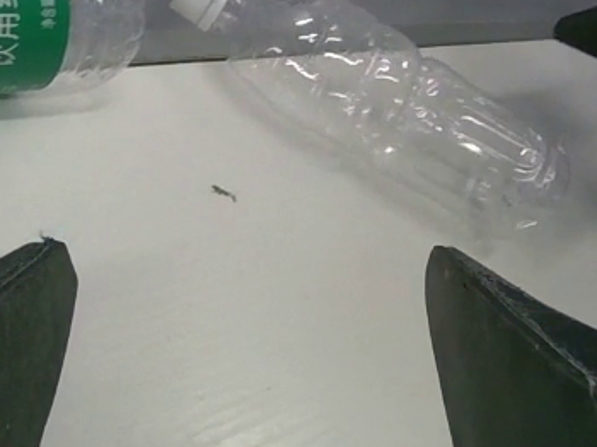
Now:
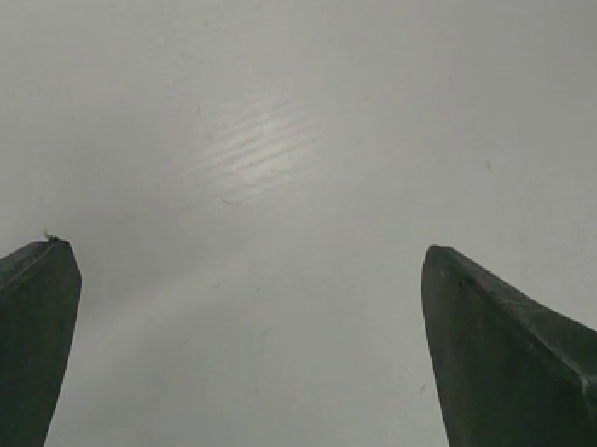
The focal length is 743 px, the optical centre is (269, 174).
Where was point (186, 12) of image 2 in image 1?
hidden
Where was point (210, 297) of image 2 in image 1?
out of view
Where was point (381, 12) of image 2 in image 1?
hidden
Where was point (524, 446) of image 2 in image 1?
on the gripper
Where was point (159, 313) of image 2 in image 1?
out of view
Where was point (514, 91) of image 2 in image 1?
out of view
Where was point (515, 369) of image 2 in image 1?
on the gripper
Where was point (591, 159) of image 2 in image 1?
out of view
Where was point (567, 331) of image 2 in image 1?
on the gripper
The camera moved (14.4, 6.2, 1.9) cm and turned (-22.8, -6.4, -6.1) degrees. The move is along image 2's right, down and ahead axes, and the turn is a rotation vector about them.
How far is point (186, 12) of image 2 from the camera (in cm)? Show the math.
Same point in image 1: hidden, so can't triangulate
Depth ≈ 30.3 cm
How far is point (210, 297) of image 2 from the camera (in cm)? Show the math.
Same point in image 1: out of view, so can't triangulate
Depth ≈ 28.3 cm
